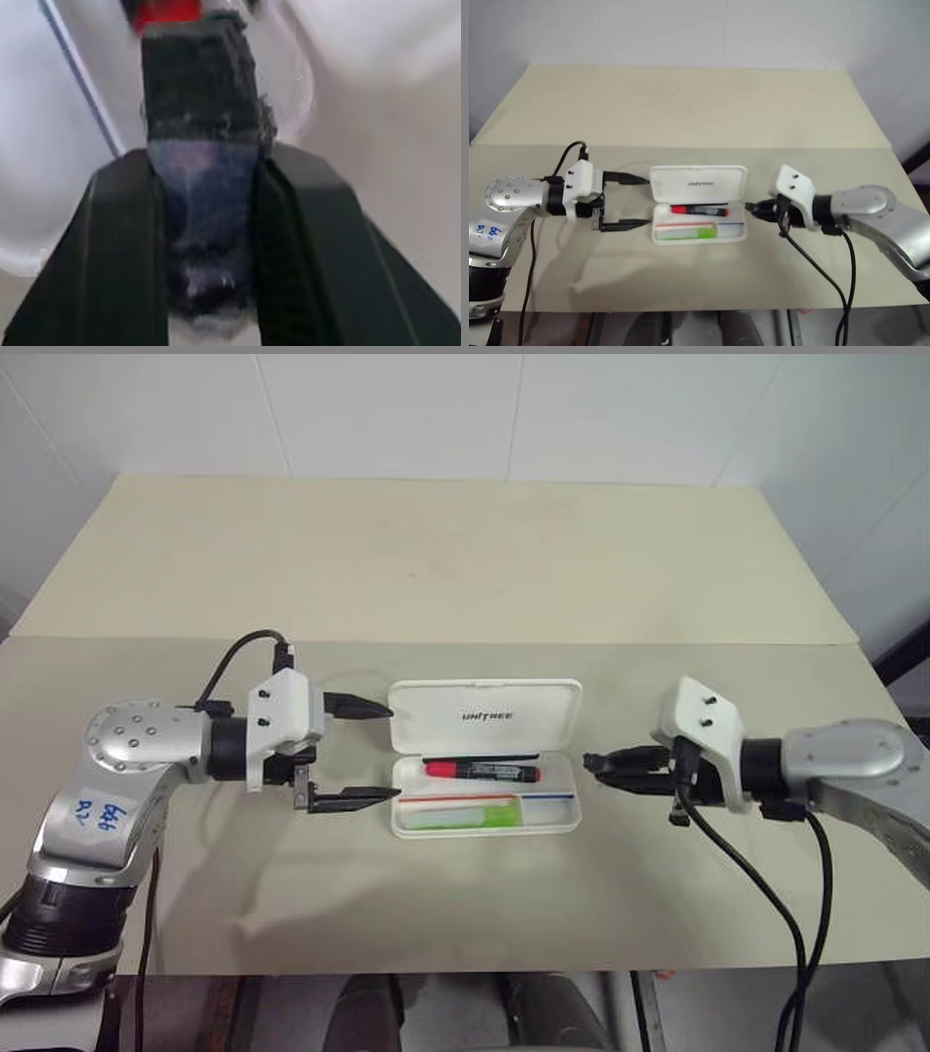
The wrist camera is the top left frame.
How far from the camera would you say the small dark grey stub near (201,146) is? 8.9 cm.
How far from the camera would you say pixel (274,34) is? 17.3 cm.
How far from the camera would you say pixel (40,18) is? 16.9 cm.
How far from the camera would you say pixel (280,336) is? 7.8 cm.
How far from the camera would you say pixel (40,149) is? 16.2 cm.
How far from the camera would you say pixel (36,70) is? 16.7 cm.
